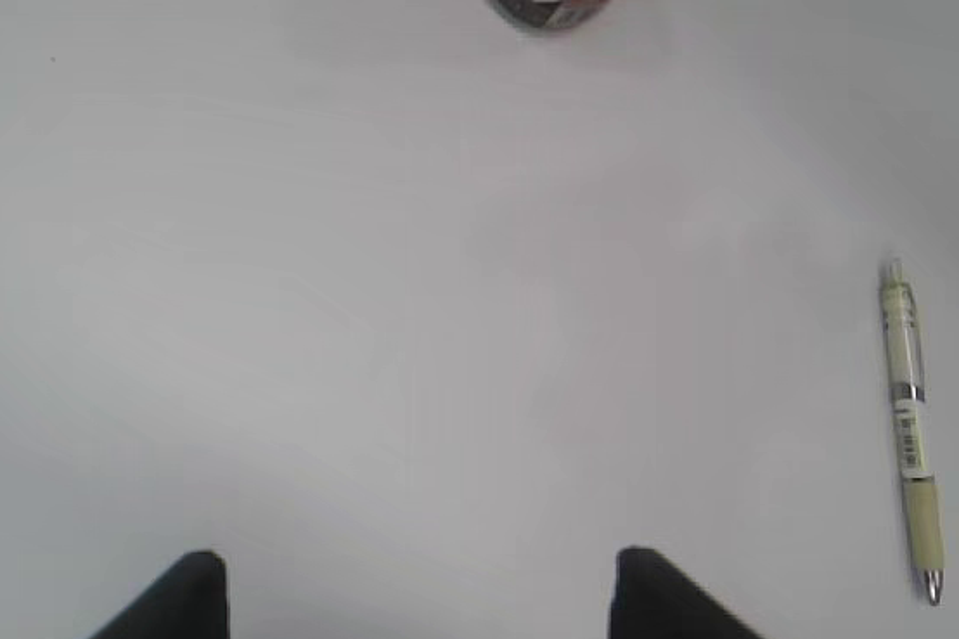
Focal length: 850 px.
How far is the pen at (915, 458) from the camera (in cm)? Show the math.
Physical size ≈ 14.3 cm
Edge pixels: (893, 258), (931, 600)
Size in the image = sqrt((931 - 893)^2 + (600 - 258)^2) = 344 px
Distance = focal length * physical size / size in the image = 850 * 14.3 / 344 = 35.3 cm
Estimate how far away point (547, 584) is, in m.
0.320
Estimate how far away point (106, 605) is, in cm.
28.4
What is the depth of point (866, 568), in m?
0.352
